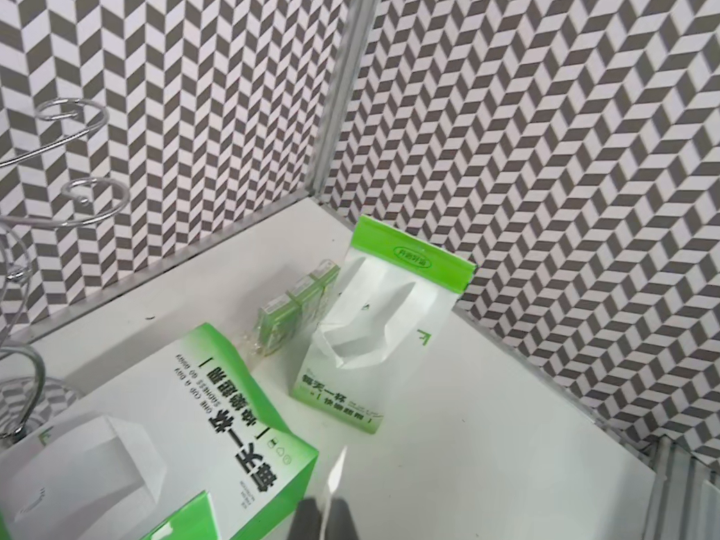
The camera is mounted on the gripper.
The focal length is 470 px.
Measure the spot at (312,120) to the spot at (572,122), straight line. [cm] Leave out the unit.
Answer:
38.6
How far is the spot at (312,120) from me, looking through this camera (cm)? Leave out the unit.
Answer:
78.8
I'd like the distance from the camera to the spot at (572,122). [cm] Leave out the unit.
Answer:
64.8
